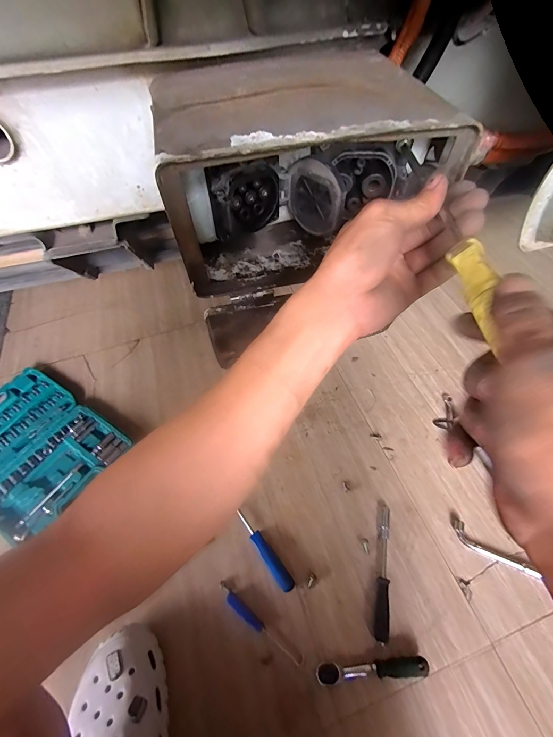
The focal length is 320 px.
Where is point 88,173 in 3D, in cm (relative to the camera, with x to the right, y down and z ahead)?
(-22.0, -22.8, 37.1)

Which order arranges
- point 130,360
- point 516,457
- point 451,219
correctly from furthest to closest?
point 130,360
point 451,219
point 516,457

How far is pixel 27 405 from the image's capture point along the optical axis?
706mm

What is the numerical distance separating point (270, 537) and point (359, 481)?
0.191 metres

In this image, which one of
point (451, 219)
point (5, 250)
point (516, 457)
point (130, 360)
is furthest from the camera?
point (130, 360)

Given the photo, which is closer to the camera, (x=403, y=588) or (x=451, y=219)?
(x=451, y=219)

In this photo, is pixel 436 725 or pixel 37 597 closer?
pixel 37 597

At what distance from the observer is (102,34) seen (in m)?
0.290

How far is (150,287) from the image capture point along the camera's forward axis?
95.2cm

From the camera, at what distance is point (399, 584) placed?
0.495 m

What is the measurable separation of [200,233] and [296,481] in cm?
47.2

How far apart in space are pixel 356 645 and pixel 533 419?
0.509 m

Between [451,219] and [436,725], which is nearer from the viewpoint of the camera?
[451,219]

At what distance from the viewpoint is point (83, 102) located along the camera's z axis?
32.0 centimetres

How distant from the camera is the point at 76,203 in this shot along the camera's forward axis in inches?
15.41

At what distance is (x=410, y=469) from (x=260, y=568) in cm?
32.1

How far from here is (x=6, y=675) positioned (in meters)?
0.159

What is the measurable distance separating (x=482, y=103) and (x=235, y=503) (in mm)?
616

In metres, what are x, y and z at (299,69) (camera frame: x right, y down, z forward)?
(0.021, -0.284, 0.303)

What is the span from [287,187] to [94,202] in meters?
0.253

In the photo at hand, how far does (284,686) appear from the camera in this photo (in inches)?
17.43

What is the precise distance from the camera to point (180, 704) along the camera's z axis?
1.420 feet

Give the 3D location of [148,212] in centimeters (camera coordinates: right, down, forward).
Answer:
(-17.1, -20.8, 42.6)
